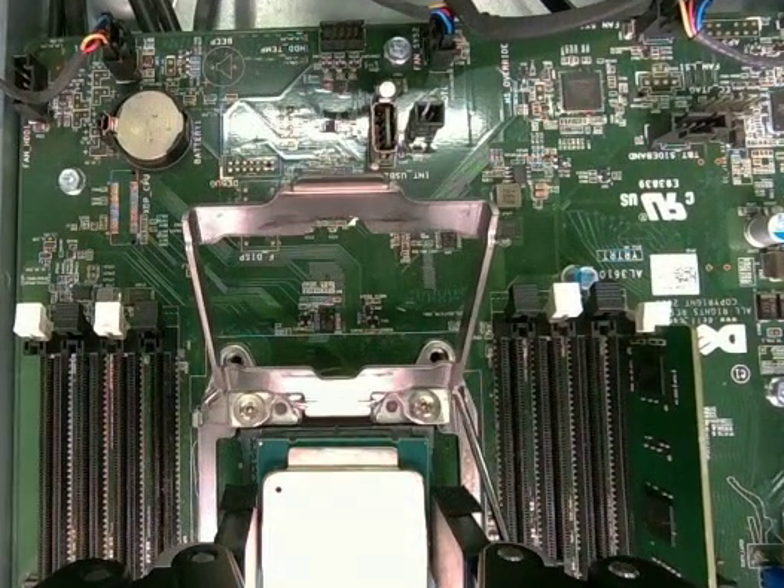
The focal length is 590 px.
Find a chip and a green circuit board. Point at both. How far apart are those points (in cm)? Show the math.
Chip: at (582, 87), depth ≈ 16.7 cm
Green circuit board: at (566, 131), depth ≈ 16.6 cm
Gap in the image plane ≈ 1.4 cm
Depth gap = 16.7 − 16.6 = 0.1 cm
Distance = √(gap in the image plane² + depth gap²) = √(1.4² + 0.1²) = 1.4 cm
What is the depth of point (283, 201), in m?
0.16
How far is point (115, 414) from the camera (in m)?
0.16
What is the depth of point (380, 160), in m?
0.16
